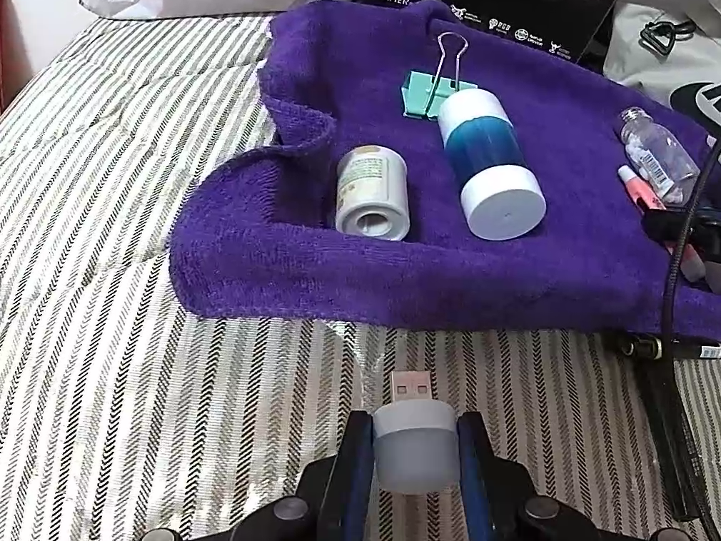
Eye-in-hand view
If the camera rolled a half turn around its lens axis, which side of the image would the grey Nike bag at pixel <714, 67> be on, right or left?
Left.

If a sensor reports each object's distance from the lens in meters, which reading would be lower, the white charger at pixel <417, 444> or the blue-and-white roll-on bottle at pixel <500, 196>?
The white charger.

